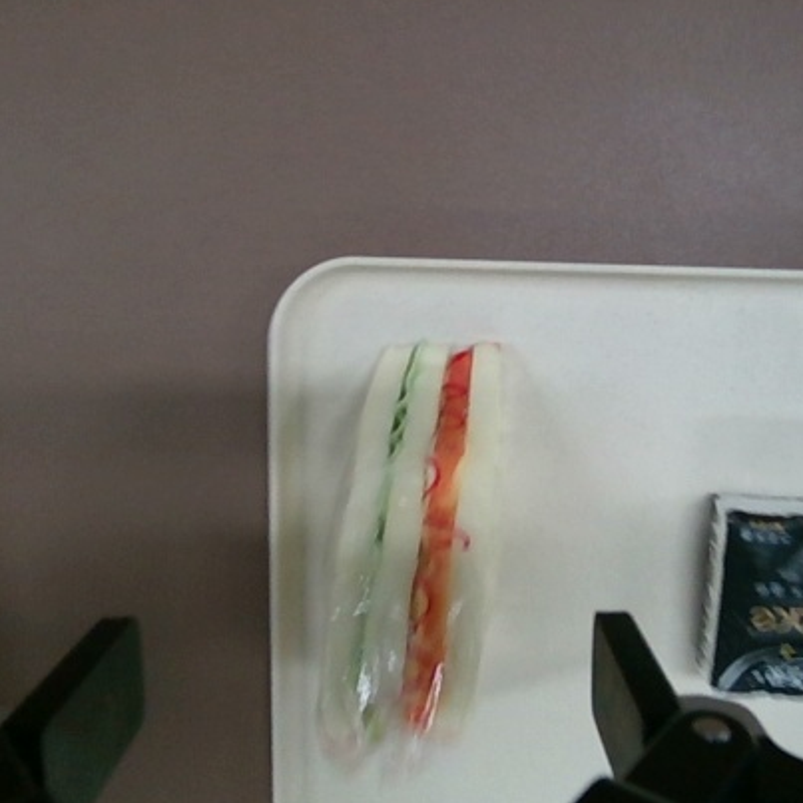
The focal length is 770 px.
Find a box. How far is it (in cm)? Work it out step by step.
Pixel: (784, 594)
Edges: (777, 697), (792, 498)
Span in the image = sqrt((792 - 777)^2 + (697 - 498)^2) = 200 px
Actual span ≈ 7.7 cm
Depth = focal length * actual span / span in the image = 770 * 7.7 / 200 = 29.6 cm
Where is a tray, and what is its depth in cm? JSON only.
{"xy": [622, 379], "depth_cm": 31.0}
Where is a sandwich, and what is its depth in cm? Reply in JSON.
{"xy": [415, 548], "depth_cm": 25.7}
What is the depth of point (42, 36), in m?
0.306
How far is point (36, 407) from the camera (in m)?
0.325
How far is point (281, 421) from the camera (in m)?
0.317
